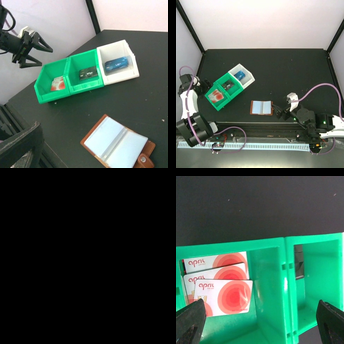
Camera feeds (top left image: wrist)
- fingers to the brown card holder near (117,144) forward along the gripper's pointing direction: 158 mm.
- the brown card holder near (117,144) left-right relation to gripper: Right.
